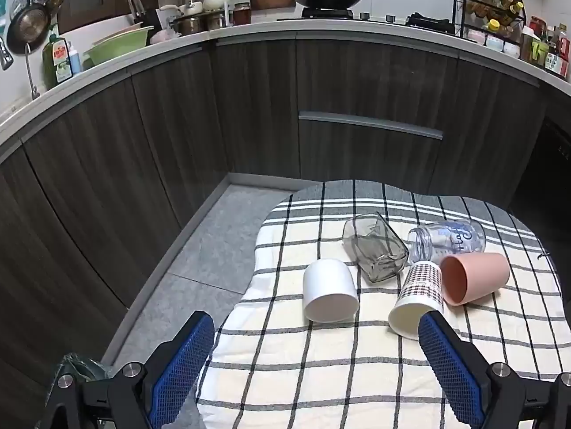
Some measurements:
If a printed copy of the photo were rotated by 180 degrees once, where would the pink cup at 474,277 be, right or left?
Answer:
left
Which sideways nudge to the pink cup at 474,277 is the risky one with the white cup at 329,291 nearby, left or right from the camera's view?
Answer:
left
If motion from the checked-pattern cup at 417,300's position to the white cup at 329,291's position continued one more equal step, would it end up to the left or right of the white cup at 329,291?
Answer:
left
